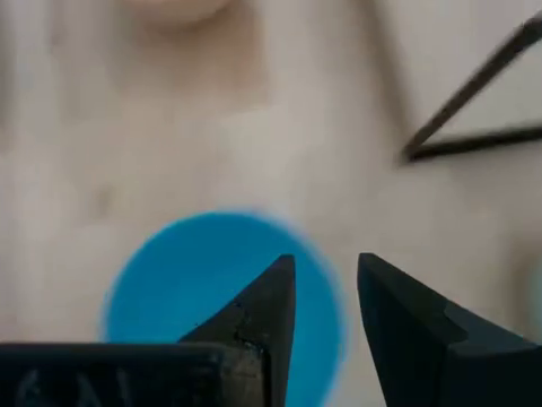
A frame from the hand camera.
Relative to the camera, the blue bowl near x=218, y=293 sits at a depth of 28.1 cm.
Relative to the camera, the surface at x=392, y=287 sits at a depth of 7.9 cm.
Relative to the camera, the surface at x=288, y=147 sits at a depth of 31.5 cm.
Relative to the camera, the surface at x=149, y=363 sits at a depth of 3.5 cm.
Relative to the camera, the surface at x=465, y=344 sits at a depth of 5.5 cm.
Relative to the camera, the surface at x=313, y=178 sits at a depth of 30.9 cm.
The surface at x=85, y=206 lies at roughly 31.0 cm from the camera.
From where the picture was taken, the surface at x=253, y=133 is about 31.8 cm away.
